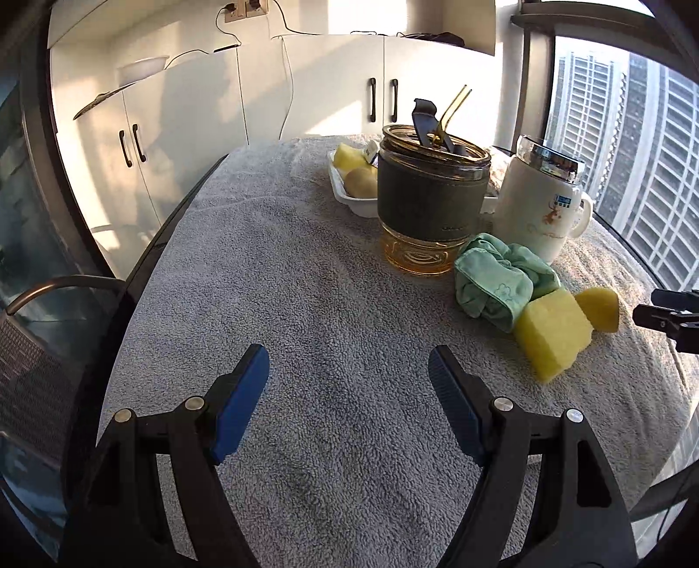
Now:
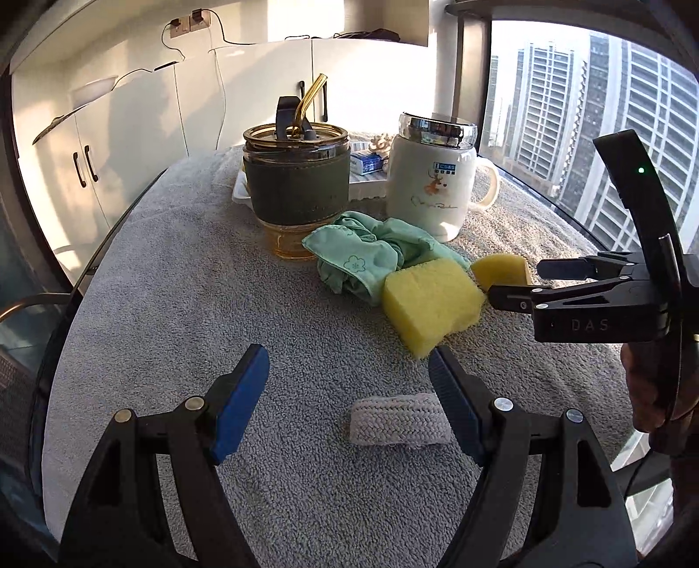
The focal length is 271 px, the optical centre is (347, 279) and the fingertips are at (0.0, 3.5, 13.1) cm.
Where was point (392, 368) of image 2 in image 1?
[526, 392]
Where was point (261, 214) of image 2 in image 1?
[392, 223]
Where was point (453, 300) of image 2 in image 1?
[577, 332]
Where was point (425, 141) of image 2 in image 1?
[544, 170]
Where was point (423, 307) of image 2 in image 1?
[556, 337]
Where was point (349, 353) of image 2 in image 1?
[491, 379]
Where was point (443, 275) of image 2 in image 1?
[568, 308]
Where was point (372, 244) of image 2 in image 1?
[514, 272]
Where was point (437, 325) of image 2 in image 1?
[567, 355]
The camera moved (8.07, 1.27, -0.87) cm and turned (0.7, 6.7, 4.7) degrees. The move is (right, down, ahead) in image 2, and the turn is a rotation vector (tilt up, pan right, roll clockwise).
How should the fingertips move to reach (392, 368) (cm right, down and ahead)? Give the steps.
In image 1: (526, 392)
Lens distortion: too large to triangulate
Estimated depth: about 16.1 cm
Right of the camera: about 2.9 cm
Down from the camera: about 5.6 cm
From the fingertips = (right, down, depth) - fingertips = (2.9, 5.6, 16.1) - (0.0, 3.5, 13.1) = (2.9, 2.1, 3.0) cm
Would closing now pinch that exact spot? no
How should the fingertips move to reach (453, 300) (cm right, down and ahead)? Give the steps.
In image 1: (577, 332)
Lens distortion: too large to triangulate
Estimated depth: about 16.9 cm
Right of the camera: about 7.0 cm
Down from the camera: about 1.4 cm
From the fingertips = (right, down, depth) - fingertips = (7.0, 1.4, 16.9) - (0.0, 3.5, 13.1) = (7.0, -2.1, 3.8) cm
Would closing now pinch that exact spot? no
